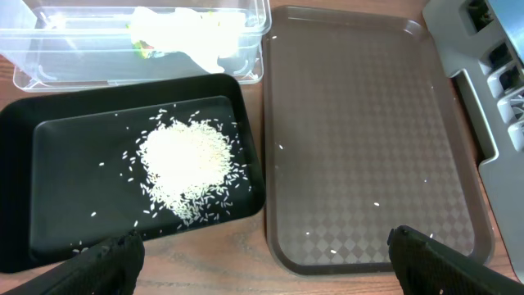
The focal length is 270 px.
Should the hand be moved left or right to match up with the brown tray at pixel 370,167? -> Confirmed: right.
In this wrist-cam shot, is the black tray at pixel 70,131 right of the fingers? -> no
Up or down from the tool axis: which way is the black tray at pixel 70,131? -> It's down in the gripper's frame.
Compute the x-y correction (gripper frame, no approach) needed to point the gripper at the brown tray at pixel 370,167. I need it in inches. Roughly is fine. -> It's 6 in right and 5 in down.
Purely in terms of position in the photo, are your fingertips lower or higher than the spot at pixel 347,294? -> In the photo, the fingertips appear higher than the spot at pixel 347,294.
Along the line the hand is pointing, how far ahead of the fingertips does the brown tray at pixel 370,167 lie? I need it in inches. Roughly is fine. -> Approx. 10 in.
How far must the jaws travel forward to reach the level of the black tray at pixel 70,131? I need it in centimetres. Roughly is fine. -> The black tray at pixel 70,131: 24 cm.
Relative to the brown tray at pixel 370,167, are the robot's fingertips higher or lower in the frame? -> In the frame, the robot's fingertips appear lower than the brown tray at pixel 370,167.
